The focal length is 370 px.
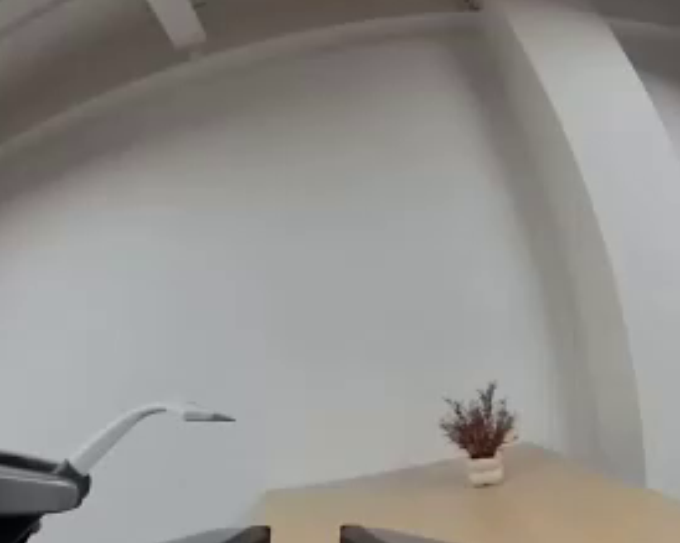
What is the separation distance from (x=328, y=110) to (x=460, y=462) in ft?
4.976

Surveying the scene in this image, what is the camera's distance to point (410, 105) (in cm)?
162.4

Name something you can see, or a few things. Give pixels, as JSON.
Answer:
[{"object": "squeegee", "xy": [135, 422]}]

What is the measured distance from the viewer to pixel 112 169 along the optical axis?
62.82 inches

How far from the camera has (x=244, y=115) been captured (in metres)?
1.632

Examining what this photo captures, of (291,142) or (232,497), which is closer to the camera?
(232,497)

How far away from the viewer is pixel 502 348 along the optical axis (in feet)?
4.435

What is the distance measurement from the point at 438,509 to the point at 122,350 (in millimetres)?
1319

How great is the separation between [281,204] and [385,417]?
0.928 meters

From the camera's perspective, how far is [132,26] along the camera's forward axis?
1722 millimetres

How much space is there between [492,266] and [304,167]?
2.802 ft

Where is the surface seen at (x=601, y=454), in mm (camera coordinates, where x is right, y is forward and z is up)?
(1044, 1210, -679)

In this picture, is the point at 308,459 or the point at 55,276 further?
the point at 55,276

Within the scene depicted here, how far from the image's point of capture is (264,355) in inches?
53.60

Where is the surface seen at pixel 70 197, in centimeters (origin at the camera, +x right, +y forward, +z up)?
(-129.2, 157.1, 40.1)

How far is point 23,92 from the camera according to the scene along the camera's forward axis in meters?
1.673

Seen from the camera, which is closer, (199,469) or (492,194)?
(199,469)

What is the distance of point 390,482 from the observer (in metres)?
1.123
